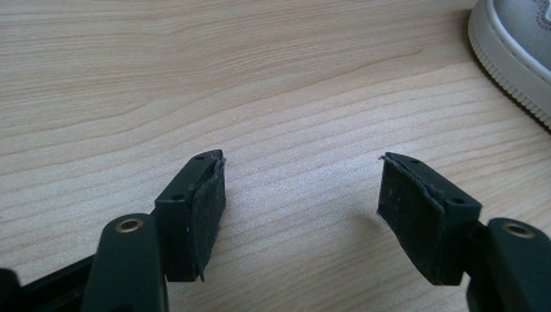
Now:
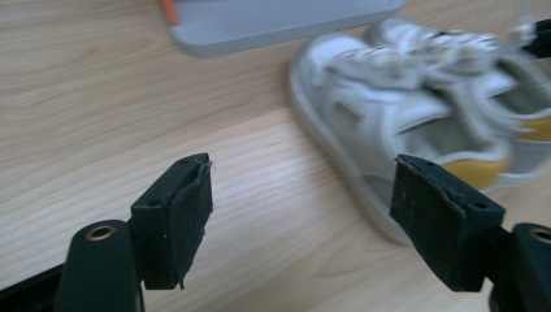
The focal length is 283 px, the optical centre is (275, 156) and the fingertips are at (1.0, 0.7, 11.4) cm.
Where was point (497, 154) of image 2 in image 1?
out of view
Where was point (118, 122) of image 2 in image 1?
[272, 60]
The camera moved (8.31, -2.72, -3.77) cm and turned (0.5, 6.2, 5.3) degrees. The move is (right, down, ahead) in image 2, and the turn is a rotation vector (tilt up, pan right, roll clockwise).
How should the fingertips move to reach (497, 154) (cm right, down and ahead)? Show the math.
Same point in image 1: out of view, so can't triangulate
Depth by eye ~ 11.9 cm
Right of the camera = (x - centre x) * depth / focal length = (497 - 275) * 11.9 / 283 = 9.3 cm
Down from the camera = (y - centre y) * depth / focal length = (154 - 156) * 11.9 / 283 = -0.1 cm
From the fingertips = (right, down, depth) - fingertips = (9.3, -0.1, 11.9) - (1.0, 0.7, 11.4) = (8.3, -0.8, 0.5) cm
If I closed now, would that point be between the fingertips? no
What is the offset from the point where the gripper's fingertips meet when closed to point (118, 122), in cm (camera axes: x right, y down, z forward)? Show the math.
Same point in image 1: (272, 60)
Lens distortion: small
Without the rotation = (272, 60) rotated by (-0.5, -6.2, -5.3) degrees = (232, 64)
Shift in x = 232 - 118 = 114 px
Pixels from centre = 232 - 275 = -43 px
Depth = (focal length * move right - pixels from centre * move ahead) / shift = (283 * 8.31 - (-43) * (-3.77)) / 114 = (2351.73 - 162.11) / 114 = 2189.62 / 114 = 19.2 cm
Right of the camera = (x - centre x) * depth / focal length = (118 - 275) * 19.2 / 283 = -10.7 cm
Down from the camera = (y - centre y) * depth / focal length = (122 - 156) * 19.2 / 283 = -2.3 cm
From the fingertips = (right, down, depth) - fingertips = (-10.7, -2.3, 19.2) - (1.0, 0.7, 11.4) = (-11.7, -3.0, 7.8) cm
If I closed now, would that point be between the fingertips? no
